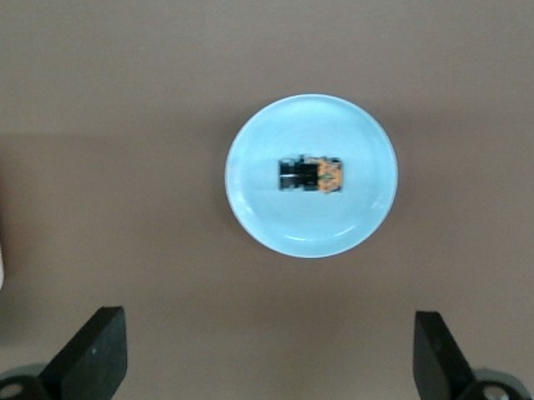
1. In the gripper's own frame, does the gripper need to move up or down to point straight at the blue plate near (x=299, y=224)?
down
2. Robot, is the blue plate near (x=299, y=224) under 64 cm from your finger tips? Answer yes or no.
yes
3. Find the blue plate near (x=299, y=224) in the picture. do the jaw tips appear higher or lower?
lower
